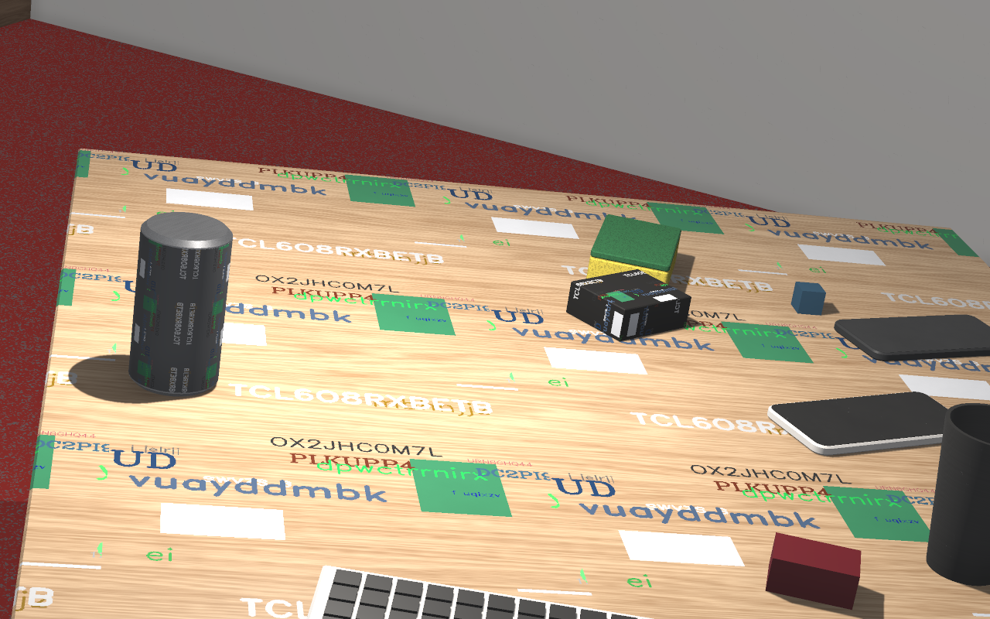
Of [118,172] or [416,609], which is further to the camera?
[118,172]

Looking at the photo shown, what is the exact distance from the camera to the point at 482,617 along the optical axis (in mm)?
1220

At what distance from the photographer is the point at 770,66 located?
4754 millimetres

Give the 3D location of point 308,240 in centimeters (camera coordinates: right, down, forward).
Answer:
(-16.7, -6.2, 181.4)

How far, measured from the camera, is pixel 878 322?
1.807m

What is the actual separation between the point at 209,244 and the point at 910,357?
2.138 feet

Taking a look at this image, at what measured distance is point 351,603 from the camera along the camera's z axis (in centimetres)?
120.7

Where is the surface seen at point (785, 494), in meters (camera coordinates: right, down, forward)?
(0.211, 0.135, 1.470)

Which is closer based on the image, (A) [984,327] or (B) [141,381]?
(B) [141,381]

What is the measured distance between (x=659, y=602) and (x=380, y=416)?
294 mm

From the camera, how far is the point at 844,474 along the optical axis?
1.517 metres

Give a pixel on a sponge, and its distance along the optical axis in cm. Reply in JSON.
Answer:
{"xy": [634, 248], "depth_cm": 181.3}

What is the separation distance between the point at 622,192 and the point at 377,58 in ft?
2.510

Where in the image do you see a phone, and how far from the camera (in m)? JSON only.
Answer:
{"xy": [917, 336], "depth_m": 1.787}

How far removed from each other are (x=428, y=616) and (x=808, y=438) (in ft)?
1.481

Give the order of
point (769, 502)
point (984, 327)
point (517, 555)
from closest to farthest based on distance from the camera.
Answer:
1. point (517, 555)
2. point (769, 502)
3. point (984, 327)

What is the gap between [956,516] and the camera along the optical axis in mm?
1365

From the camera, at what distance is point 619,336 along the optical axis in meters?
1.695

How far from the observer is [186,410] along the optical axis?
1456mm
